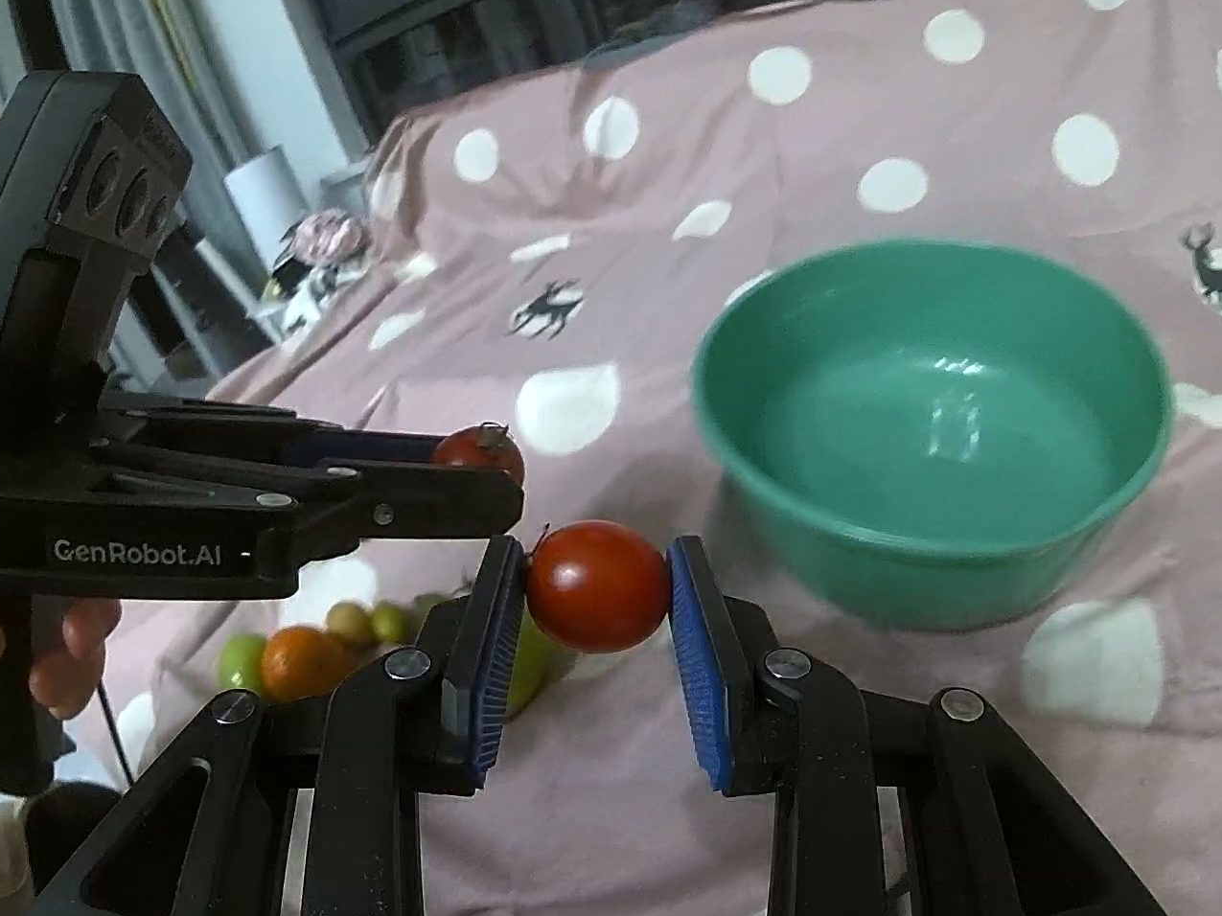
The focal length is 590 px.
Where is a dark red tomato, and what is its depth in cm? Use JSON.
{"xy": [600, 590], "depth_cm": 10.5}
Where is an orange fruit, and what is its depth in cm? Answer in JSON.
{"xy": [302, 659], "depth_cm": 23.1}
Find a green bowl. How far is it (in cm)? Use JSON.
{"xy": [931, 422], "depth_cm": 27.6}
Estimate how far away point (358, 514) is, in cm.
11.8
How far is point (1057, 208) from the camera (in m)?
0.373
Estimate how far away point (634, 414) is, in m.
0.342
